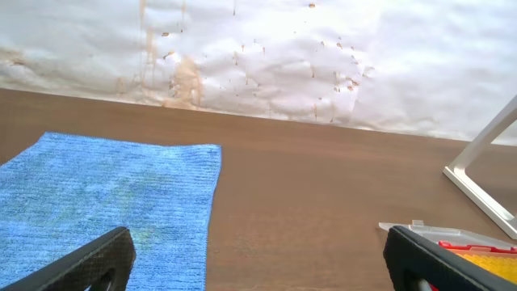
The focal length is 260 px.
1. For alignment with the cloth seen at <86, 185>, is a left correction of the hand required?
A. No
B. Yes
B
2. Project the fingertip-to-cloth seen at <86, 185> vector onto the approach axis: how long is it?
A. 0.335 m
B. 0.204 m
B
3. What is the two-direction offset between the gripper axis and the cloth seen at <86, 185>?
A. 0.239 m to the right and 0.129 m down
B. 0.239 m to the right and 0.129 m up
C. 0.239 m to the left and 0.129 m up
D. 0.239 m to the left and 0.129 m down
D
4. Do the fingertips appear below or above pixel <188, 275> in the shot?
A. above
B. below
A
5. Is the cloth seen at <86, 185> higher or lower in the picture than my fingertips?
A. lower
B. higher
B
